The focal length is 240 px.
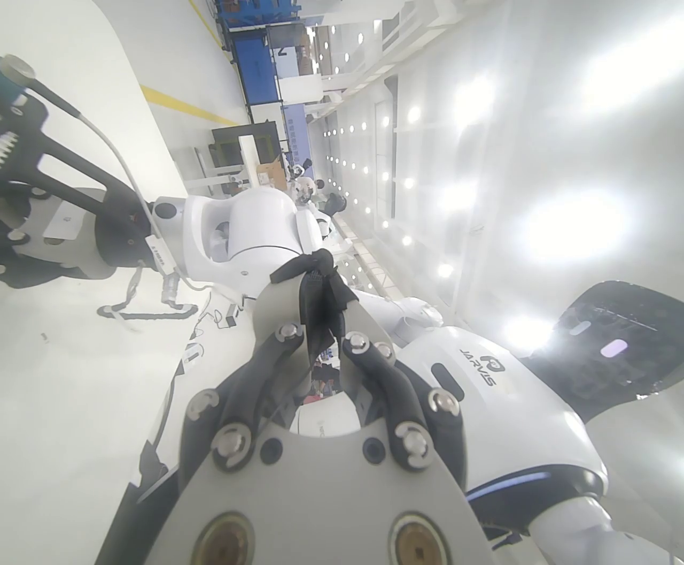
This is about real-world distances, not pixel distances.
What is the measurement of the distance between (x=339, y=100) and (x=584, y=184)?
224.46 inches

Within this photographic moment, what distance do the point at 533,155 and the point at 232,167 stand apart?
13.536ft

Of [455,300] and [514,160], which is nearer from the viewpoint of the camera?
[514,160]

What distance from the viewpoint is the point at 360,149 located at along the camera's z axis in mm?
6879

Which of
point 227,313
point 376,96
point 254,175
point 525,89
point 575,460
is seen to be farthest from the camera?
point 376,96

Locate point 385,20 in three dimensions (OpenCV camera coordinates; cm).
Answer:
(115.5, -534.9, 491.9)

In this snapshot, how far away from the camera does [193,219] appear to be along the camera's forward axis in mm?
201

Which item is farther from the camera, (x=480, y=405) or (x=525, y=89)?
(x=525, y=89)

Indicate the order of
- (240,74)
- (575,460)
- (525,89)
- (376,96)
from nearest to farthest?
(575,460)
(525,89)
(240,74)
(376,96)

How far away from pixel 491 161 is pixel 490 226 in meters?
1.044

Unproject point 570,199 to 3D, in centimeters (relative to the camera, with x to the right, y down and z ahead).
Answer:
(321.1, -107.1, 316.8)

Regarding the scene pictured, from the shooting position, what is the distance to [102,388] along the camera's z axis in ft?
1.010

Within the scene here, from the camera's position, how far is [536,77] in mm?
3246

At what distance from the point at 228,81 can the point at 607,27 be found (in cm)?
538.8

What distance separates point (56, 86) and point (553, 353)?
90.2cm

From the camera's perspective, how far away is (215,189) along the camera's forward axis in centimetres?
271.2

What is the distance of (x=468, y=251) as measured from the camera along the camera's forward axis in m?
4.661

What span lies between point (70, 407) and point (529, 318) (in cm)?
512.8

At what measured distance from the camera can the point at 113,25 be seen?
1.588 m

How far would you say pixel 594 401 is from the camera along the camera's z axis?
404 millimetres

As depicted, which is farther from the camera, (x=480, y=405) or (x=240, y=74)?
(x=240, y=74)

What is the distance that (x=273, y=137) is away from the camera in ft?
9.349

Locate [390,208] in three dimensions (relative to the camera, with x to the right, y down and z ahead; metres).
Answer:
(1.714, -1.982, 6.591)
